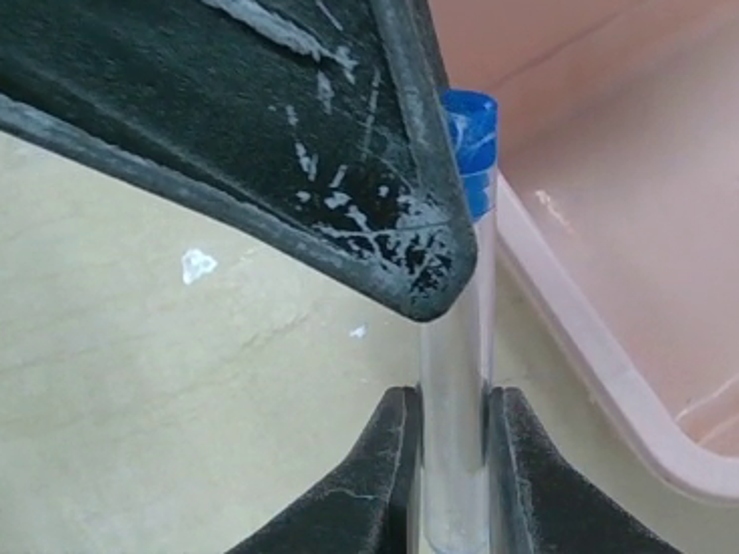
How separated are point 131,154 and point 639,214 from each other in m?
0.34

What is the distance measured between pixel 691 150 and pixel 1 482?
356 millimetres

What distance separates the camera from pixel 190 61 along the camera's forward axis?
4.15 inches

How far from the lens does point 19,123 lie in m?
0.10

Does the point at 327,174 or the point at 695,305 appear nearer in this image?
the point at 327,174

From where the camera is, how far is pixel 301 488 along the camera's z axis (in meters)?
0.39

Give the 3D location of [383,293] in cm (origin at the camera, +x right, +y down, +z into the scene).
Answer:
(0.2, 0.2, 11.6)

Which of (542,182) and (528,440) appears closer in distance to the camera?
(528,440)

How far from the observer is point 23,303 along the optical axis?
0.43 m

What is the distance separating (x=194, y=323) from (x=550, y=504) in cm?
34.5

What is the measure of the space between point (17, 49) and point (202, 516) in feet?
1.04

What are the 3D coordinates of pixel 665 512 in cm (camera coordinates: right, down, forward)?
(13.0, 10.4, 36.9)

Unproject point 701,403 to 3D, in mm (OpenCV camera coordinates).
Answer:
(148, 57, 375)

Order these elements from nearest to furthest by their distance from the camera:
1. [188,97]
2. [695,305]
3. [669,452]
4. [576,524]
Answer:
[576,524]
[188,97]
[669,452]
[695,305]

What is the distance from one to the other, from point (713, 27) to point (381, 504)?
1.335 ft

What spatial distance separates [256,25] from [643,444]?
7.16 inches

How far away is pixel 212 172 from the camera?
109mm

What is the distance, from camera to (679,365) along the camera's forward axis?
0.38 meters

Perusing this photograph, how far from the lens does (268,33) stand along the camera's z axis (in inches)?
4.07

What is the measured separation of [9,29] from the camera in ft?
0.34

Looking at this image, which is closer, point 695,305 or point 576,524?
point 576,524

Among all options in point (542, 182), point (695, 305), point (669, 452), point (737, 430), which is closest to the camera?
point (669, 452)

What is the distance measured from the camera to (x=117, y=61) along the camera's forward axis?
105 millimetres
